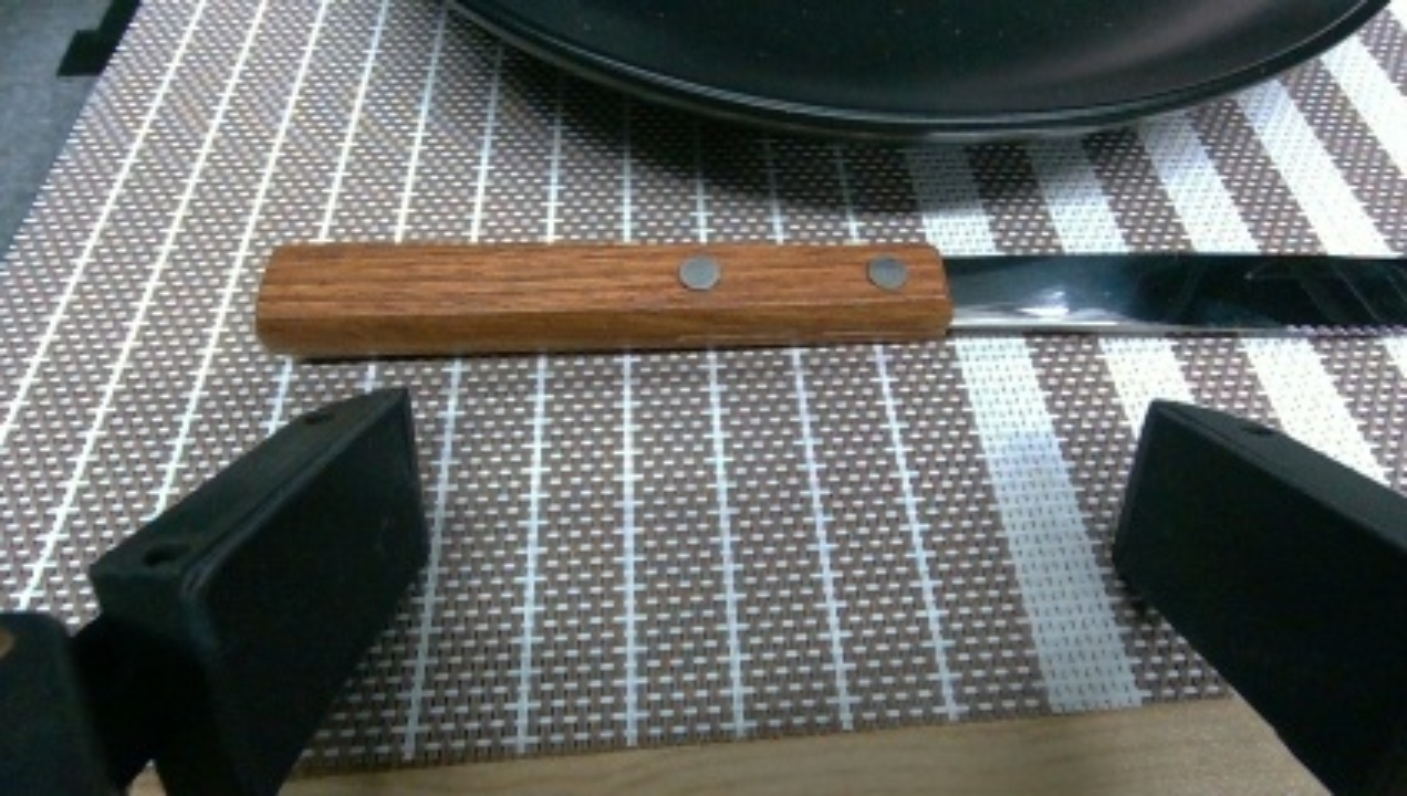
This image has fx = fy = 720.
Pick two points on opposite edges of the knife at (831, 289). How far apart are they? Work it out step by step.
Physical size ≈ 1.4 cm
Endpoints: (831, 247), (831, 339)
Apparent size = 339 - 247 = 92 px
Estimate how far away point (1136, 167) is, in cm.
12.9
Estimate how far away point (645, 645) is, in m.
0.089
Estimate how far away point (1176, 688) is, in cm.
8.7
